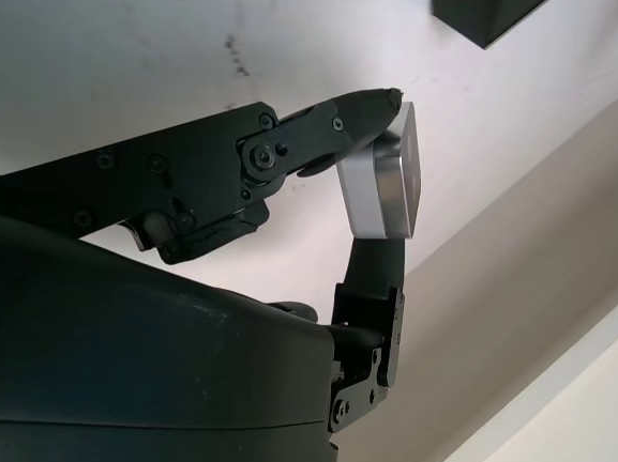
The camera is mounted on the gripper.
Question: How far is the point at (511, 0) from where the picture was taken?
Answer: 0.187 meters.

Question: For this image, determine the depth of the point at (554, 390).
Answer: 0.807 meters.

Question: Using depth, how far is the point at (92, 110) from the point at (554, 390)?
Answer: 0.925 meters.

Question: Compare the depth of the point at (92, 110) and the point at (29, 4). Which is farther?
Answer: The point at (92, 110).

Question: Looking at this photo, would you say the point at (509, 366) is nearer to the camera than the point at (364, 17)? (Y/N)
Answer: N.

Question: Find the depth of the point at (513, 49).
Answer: 0.323 meters.

